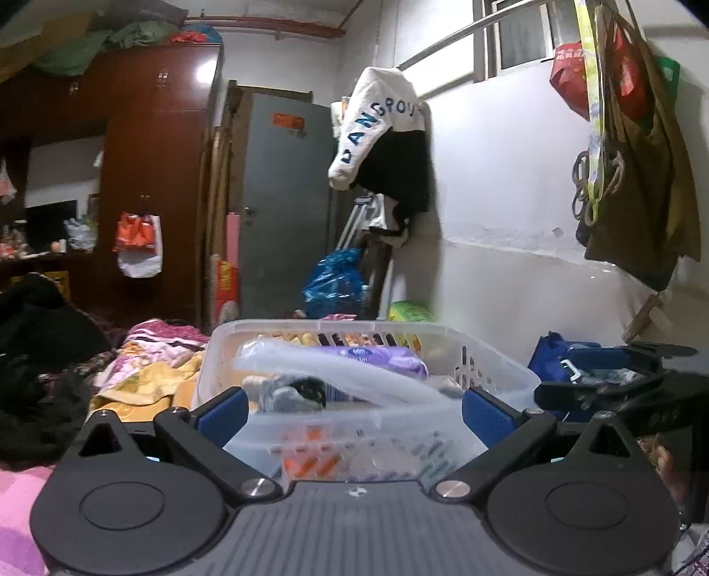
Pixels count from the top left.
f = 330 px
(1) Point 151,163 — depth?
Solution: 1.83 m
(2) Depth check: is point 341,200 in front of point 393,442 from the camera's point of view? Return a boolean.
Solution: false
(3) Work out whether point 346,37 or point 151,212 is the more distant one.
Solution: point 346,37
